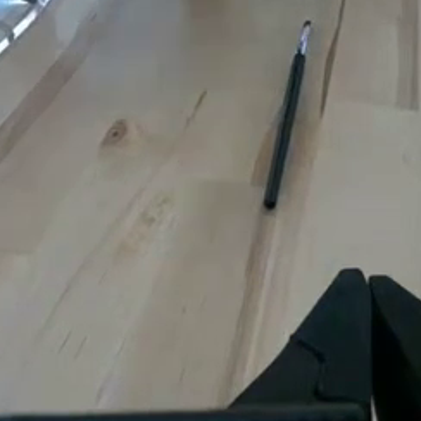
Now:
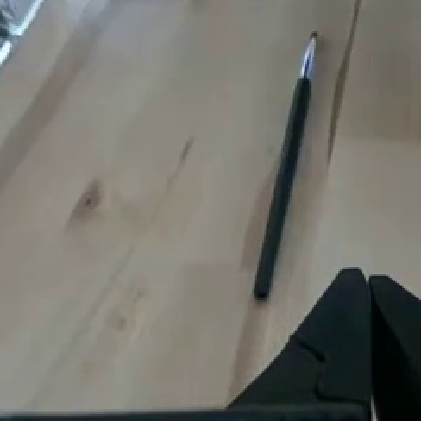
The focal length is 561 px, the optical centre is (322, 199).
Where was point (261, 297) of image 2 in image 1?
[269, 207]
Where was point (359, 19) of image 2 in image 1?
[344, 15]
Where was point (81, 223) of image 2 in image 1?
[111, 148]
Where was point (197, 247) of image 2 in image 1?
[213, 170]
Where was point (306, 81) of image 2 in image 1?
[301, 56]
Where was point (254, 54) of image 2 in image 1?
[255, 35]
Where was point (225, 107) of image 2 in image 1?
[232, 72]
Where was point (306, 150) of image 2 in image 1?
[302, 107]
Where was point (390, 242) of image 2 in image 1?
[374, 174]
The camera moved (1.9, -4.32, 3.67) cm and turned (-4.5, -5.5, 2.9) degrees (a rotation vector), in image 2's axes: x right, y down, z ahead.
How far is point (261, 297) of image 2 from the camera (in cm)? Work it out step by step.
Match in image 1: (269, 207)
Lens distortion: small
Corrected for the turn = (269, 207) rotated by (4.5, 5.5, -2.9) degrees = (322, 164)
Parallax in y = 164 - 297 = -133 px
Pixels from centre = 164 - 199 = -35 px
Depth = (focal length * move down - pixels from centre * move ahead) / parallax = (561 * (-4.32) - (-35) * 3.67) / (-133) = (-2423.52 - (-128.45)) / (-133) = -2295.07 / (-133) = 17.3 cm
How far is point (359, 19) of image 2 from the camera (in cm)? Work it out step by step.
Match in image 1: (344, 15)
Lens distortion: small
Corrected for the turn = (344, 15) rotated by (4.5, 5.5, -2.9) degrees = (389, -39)
Parallax in y = -39 - 19 = -58 px
Pixels from centre = -39 - 199 = -238 px
Depth = (focal length * move down - pixels from centre * move ahead) / parallax = (561 * (-4.32) - (-238) * 3.67) / (-58) = (-2423.52 - (-873.46)) / (-58) = -1550.06 / (-58) = 26.7 cm
